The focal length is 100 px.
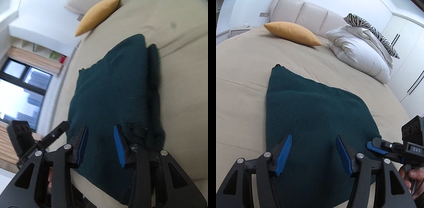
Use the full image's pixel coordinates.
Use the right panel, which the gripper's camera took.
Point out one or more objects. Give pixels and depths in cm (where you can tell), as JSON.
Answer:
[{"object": "beige bed sheet", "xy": [225, 95]}, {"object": "mustard cushion", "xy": [294, 34], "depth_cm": 46.0}, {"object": "bundled white duvet", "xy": [359, 54], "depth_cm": 52.3}, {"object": "dark green knitted garment", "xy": [313, 109], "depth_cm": 16.7}, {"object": "zebra-print pillow", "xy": [372, 32]}]

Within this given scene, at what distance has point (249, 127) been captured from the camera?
4.28 inches

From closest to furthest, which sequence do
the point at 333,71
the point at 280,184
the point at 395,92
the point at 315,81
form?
the point at 280,184, the point at 315,81, the point at 333,71, the point at 395,92

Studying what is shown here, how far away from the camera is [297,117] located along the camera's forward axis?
0.478 ft

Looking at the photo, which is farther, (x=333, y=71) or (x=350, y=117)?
(x=333, y=71)

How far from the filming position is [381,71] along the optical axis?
0.632 m

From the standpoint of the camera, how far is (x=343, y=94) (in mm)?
255

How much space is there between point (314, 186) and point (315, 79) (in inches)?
9.88

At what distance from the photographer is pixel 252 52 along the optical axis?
246mm

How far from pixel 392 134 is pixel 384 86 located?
72.7cm

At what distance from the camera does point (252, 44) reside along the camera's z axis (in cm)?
29.1

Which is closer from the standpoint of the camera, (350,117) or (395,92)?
(350,117)

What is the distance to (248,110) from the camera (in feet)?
0.408

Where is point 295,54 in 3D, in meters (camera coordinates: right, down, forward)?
(-0.097, -0.204, 0.355)

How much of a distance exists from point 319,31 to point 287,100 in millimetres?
1608

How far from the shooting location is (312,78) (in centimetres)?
27.1

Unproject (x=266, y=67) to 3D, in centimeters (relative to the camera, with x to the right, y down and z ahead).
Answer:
(-13.7, -9.8, 21.7)

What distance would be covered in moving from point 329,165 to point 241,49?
0.438 metres
